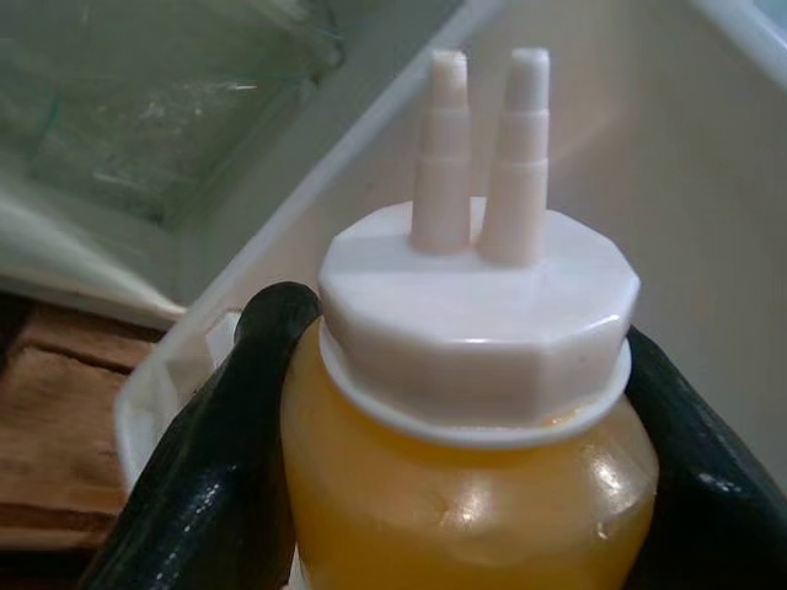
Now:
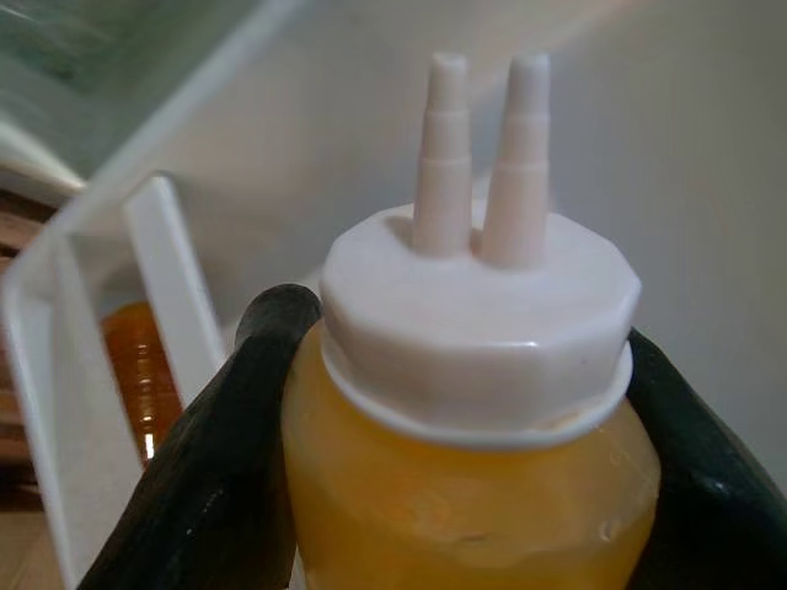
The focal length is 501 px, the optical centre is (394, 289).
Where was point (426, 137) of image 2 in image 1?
on the gripper
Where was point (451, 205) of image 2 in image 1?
moved
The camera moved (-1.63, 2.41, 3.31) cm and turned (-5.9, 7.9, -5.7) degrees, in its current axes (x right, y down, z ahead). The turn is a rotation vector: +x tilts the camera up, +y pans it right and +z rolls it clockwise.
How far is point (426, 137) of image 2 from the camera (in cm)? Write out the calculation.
In image 1: it moves with the camera, so can't triangulate
Estimated depth: about 6.2 cm
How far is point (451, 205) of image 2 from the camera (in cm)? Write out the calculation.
In image 1: it moved, so can't triangulate
Estimated depth: about 6.0 cm
